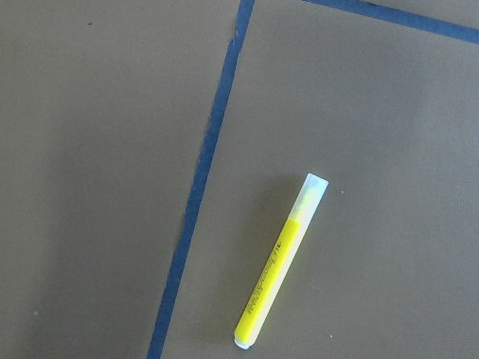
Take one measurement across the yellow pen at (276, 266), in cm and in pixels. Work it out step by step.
Actual size ≈ 13.4 cm
Edge pixels: (239, 347), (318, 177)
Size in the image = sqrt((318 - 239)^2 + (347 - 177)^2) = 187 px
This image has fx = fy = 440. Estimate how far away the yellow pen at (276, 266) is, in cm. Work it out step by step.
Distance from the camera = focal length * actual size / size in the image = 440 * 13.4 / 187 = 31.5 cm
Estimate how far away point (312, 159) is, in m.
0.32
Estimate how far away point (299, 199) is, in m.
0.31
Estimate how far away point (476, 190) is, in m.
0.32
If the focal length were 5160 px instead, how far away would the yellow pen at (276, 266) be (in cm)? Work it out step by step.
Distance from the camera = focal length * actual size / size in the image = 5160 * 13.4 / 187 = 369.8 cm
